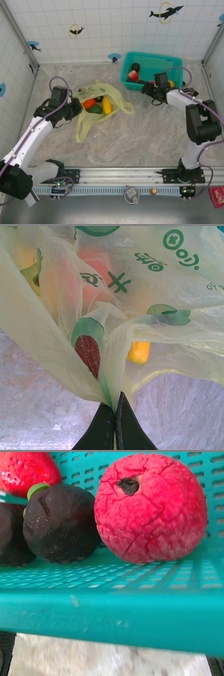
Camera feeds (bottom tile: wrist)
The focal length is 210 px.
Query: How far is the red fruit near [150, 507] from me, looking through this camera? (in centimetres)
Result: 10.7 cm
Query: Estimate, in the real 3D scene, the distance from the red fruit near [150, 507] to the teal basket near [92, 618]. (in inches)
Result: 2.7 in
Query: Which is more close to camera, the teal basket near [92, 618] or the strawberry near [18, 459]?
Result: the teal basket
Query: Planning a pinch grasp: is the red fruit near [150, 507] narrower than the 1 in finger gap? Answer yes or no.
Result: no
